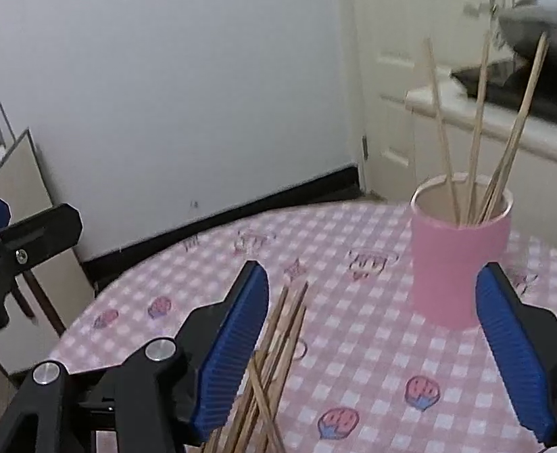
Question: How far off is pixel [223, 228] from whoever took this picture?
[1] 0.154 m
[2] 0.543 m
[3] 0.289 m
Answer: 2

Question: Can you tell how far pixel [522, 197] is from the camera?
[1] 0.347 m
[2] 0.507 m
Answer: 2

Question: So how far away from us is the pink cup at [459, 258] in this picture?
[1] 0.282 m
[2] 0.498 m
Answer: 1

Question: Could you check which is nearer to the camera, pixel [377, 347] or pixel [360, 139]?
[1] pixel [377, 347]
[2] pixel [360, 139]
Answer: 1

